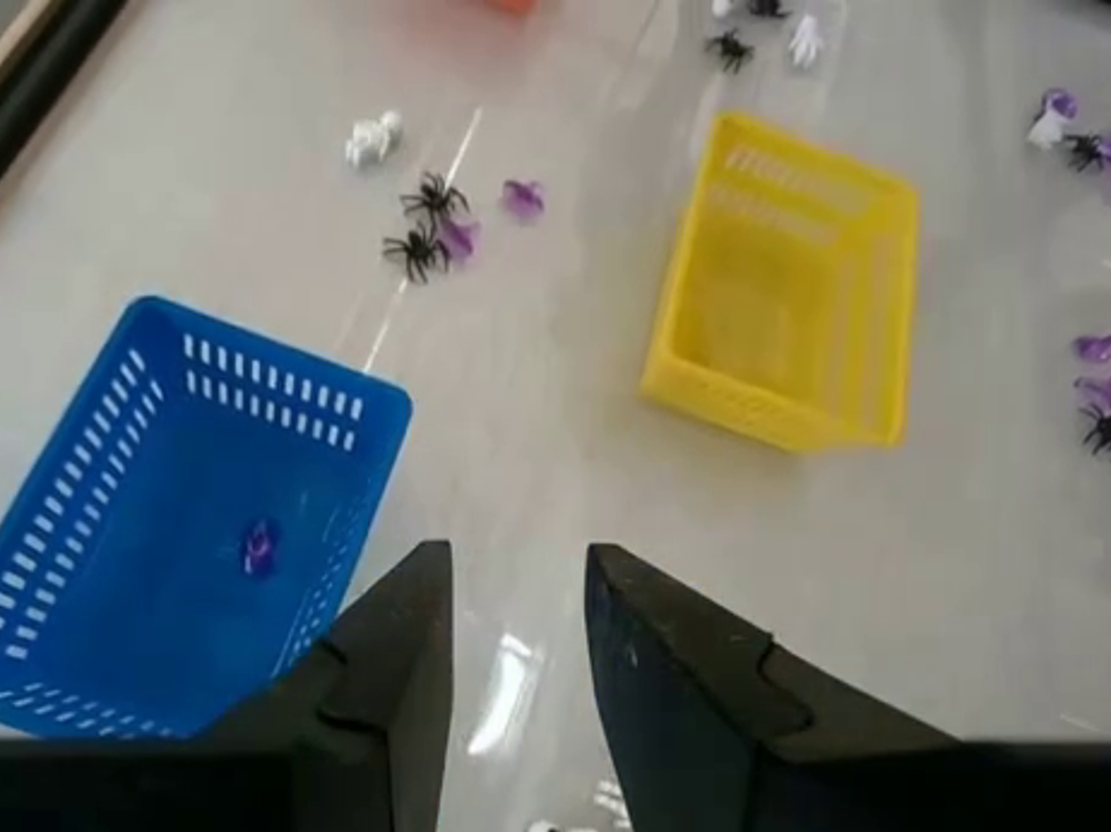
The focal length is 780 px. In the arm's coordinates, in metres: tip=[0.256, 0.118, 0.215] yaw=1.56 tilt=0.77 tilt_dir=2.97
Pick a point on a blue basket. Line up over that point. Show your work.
Blue basket: pixel (116, 628)
Going straight down, the gripper lands at: (395, 706)
Error right in the image ≈ -0.109 m
Error up in the image ≈ 0.027 m
Image right, in the arm's axes = (cos(yaw), sin(yaw)) = (cos(1.56), sin(1.56)) = (0.011, 1.000)
Image up, in the arm's axes = (-sin(yaw), cos(yaw)) = (-1.000, 0.011)
Move = error right × image right + error up × image up = -0.109 × (0.011, 1.000) + 0.027 × (-1.000, 0.011) = (-0.028, -0.109) m
Target = tip + move = (0.256, 0.118) + (-0.028, -0.109) = (0.228, 0.009) m
Distance to move = √((-0.028)² + (-0.109)²) = 0.113 m
Lined up before the move (within 0.02 m)? 0.113 ≥ 0.02, so no
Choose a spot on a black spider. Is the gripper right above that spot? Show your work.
Black spider: pixel (426, 253)
Going straight down, the gripper lands at: (395, 706)
Error right in the image ≈ 0.010 m
Error up in the image ≈ 0.213 m
Image right, in the arm's axes = (cos(yaw), sin(yaw)) = (cos(1.56), sin(1.56)) = (0.011, 1.000)
Image up, in the arm's axes = (-sin(yaw), cos(yaw)) = (-1.000, 0.011)
Move = error right × image right + error up × image up = 0.010 × (0.011, 1.000) + 0.213 × (-1.000, 0.011) = (-0.213, 0.012) m
Target = tip + move = (0.256, 0.118) + (-0.213, 0.012) = (0.043, 0.130) m
Distance to move = √((-0.213)² + 0.012²) = 0.213 m
Lined up (within 0.02 m)? 0.213 ≥ 0.02, so no
